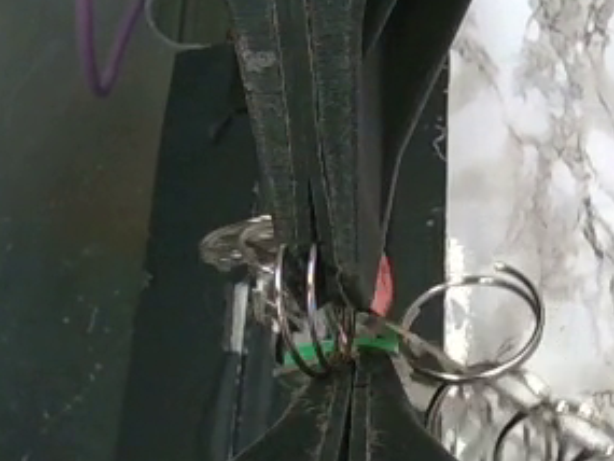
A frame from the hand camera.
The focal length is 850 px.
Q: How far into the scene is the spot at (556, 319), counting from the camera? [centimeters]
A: about 36.3 cm
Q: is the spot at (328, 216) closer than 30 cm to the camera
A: yes
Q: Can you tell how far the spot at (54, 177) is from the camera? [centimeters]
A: about 50.9 cm
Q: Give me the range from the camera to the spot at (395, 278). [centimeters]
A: about 40.3 cm
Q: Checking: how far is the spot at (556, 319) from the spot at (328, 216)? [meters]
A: about 0.268 m
